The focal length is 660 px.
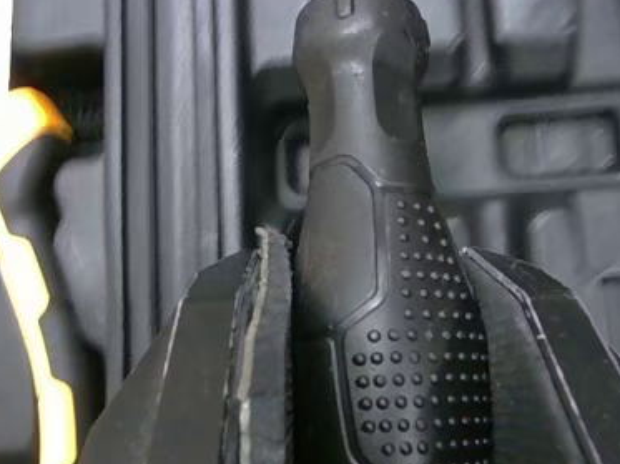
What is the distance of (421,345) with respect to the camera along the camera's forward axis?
7.7 cm

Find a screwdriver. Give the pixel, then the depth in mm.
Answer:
(378, 368), 76 mm

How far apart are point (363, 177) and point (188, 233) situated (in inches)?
1.74

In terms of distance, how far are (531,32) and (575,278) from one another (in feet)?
0.155

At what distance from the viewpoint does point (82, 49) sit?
0.422 feet

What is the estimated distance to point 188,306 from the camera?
0.074m

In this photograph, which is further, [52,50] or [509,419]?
[52,50]

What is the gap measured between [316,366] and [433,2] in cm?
7.6

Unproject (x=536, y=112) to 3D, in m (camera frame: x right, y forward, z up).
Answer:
(0.046, 0.129, 0.024)

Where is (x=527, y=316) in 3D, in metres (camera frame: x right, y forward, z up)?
(0.024, 0.071, -0.009)

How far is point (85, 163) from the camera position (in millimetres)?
126

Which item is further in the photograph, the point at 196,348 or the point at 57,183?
the point at 57,183

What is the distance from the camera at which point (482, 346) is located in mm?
81

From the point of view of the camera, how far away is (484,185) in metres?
0.128

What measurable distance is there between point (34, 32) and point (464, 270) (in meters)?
0.098

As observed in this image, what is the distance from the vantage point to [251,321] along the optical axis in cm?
7.2

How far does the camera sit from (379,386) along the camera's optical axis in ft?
0.247

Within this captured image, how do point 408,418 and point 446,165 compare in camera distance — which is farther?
point 446,165
